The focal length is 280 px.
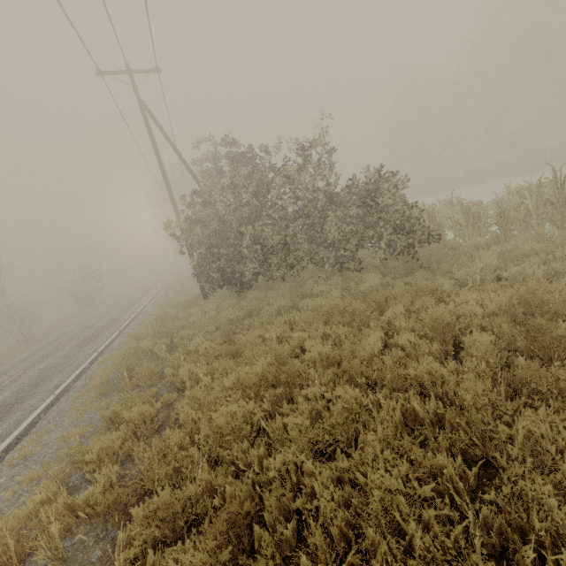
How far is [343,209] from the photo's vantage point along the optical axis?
396 inches

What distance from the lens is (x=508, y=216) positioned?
309 inches

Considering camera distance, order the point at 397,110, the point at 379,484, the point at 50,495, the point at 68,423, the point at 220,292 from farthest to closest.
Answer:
the point at 397,110 > the point at 220,292 > the point at 68,423 > the point at 50,495 > the point at 379,484

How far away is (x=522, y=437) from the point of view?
2.47 m

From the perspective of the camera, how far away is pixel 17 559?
3.34 metres

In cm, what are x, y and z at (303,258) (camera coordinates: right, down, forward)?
(78, -92, 1066)

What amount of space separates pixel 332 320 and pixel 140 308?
753 inches

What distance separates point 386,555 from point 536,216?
1016 centimetres

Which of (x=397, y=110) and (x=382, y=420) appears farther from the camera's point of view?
(x=397, y=110)

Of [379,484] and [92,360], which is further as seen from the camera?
[92,360]

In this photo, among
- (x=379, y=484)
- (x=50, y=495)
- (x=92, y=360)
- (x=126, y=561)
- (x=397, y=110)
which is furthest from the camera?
(x=397, y=110)

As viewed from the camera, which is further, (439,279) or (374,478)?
(439,279)

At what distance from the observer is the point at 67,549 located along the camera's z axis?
329 centimetres

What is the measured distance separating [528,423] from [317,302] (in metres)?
5.97

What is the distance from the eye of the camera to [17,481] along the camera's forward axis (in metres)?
4.97

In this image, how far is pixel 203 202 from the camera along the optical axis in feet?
40.9

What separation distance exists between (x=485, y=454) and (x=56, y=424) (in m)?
8.52

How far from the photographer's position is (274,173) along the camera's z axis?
11180 millimetres

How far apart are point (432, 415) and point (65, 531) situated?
4761 millimetres

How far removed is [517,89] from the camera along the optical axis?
26.0 metres
